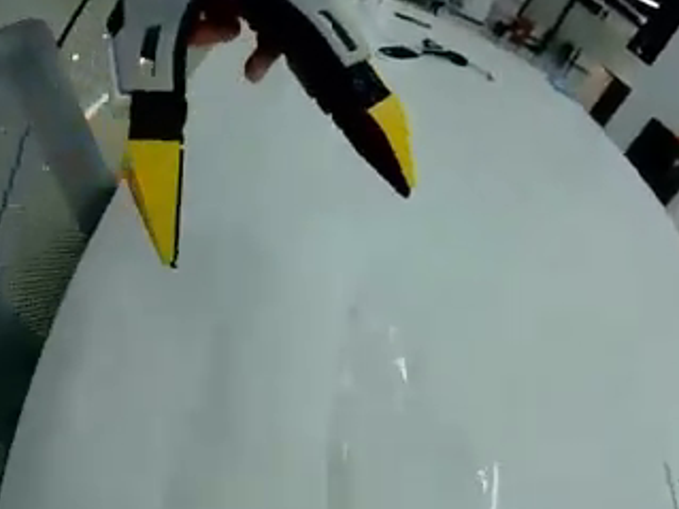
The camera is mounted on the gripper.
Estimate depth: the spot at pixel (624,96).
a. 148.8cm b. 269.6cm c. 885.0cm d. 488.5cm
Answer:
b.
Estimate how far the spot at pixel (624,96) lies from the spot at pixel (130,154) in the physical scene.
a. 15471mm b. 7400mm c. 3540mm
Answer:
c.
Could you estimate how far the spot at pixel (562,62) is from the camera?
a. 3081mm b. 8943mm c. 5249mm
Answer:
c.
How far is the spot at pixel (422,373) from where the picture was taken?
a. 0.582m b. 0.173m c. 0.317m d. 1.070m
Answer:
c.
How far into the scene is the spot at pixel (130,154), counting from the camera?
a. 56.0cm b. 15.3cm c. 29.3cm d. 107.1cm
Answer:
b.
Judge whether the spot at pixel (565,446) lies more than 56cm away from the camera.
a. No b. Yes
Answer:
a.
